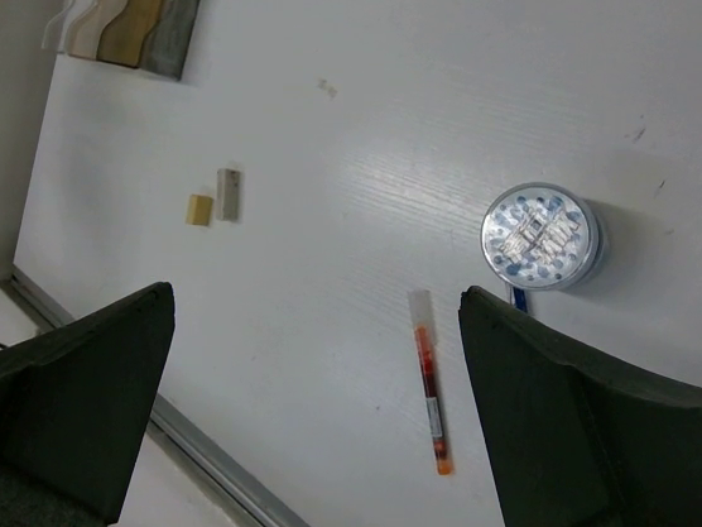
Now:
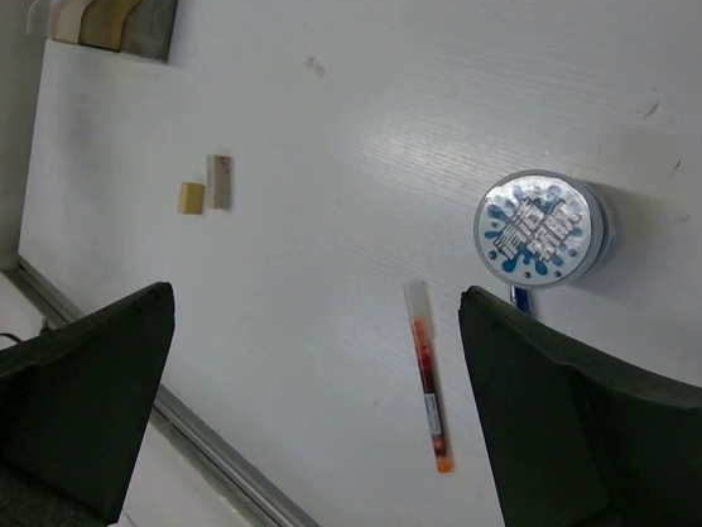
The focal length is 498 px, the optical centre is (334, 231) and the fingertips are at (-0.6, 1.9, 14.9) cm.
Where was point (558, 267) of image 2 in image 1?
[559, 270]
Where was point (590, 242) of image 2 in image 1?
[587, 248]
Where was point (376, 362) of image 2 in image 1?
[379, 368]
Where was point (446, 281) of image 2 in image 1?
[448, 289]
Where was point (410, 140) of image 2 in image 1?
[417, 158]
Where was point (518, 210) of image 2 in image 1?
[522, 218]
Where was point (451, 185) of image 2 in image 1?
[455, 199]
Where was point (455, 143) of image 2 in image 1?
[458, 161]
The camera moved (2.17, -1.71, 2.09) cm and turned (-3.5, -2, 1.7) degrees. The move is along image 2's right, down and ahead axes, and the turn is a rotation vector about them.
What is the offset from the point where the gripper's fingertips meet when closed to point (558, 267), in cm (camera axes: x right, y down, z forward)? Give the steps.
In image 1: (559, 270)
Lens distortion: small
With the camera's turn undone = (559, 270) rotated by (3.5, 2, -1.7) degrees = (580, 233)
Disparity in y = 233 - 267 = -34 px
Pixels from centre = 233 - 231 = 2 px
Depth = (focal length * move down - pixels from centre * move ahead) / disparity = (498 * (-1.71) - 2 * 2.09) / (-34) = (-851.58 - 4.18) / (-34) = -855.76 / (-34) = 25.2 cm
Right of the camera: about 11.5 cm
Down from the camera: about 1.8 cm
Offset = (right, down, depth) - fingertips = (11.5, 1.8, 25.2) - (-0.6, 1.9, 14.9) = (12.1, -0.1, 10.3) cm
Between the fingers? no
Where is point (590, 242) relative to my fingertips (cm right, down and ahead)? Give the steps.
In image 1: (587, 248)
Lens distortion: small
With the camera's turn undone = (587, 248) rotated by (3.5, 2, -1.7) degrees = (609, 210)
Disparity in y = 210 - 242 = -32 px
Pixels from centre = 210 - 231 = -21 px
Depth = (focal length * move down - pixels from centre * move ahead) / disparity = (498 * (-1.71) - (-21) * 2.09) / (-32) = (-851.58 - (-43.89)) / (-32) = -807.69 / (-32) = 25.2 cm
Right of the camera: about 13.1 cm
Down from the camera: about 0.5 cm
Offset = (right, down, depth) - fingertips = (13.1, 0.5, 25.2) - (-0.6, 1.9, 14.9) = (13.7, -1.4, 10.3) cm
Between the fingers? no
